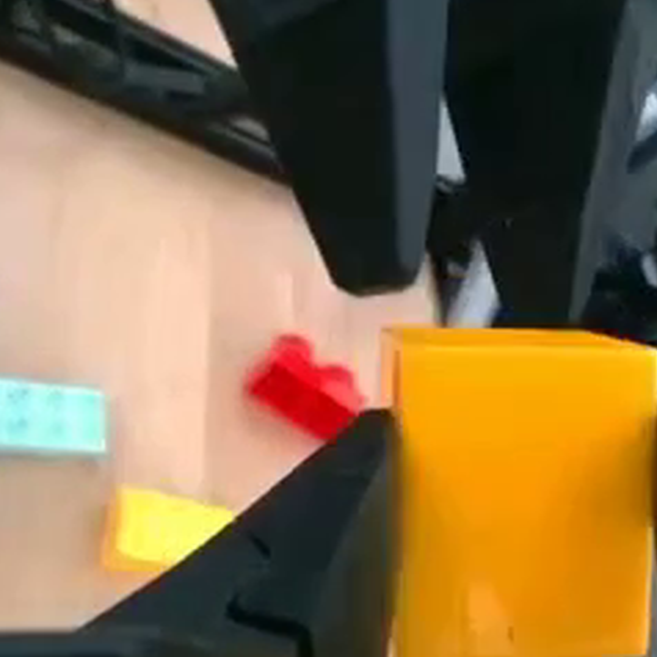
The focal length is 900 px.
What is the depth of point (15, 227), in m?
0.46
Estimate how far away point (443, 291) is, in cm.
68.2
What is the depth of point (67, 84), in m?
0.53
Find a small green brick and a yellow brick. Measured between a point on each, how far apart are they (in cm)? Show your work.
Small green brick: pixel (34, 420), depth: about 40.0 cm
Yellow brick: pixel (158, 523), depth: about 40.1 cm
Difference across the image: about 7.2 cm
Depth difference = 40.1 - 40.0 = 0.1 cm
Straight-line distance = sqrt(difference across the image^2 + depth difference^2) = sqrt(7.2^2 + 0.1^2) = 7.2 cm
